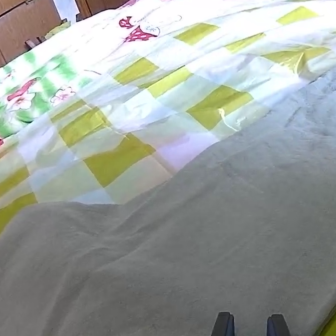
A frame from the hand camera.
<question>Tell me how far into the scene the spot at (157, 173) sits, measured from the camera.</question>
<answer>approximately 30.0 cm</answer>
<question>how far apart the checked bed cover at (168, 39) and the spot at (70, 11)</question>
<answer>approximately 244.1 cm</answer>
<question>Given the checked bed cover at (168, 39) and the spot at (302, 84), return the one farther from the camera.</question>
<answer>the checked bed cover at (168, 39)</answer>
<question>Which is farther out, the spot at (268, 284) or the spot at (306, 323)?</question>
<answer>the spot at (268, 284)</answer>
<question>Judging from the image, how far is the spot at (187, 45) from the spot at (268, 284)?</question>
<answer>approximately 45.0 cm</answer>
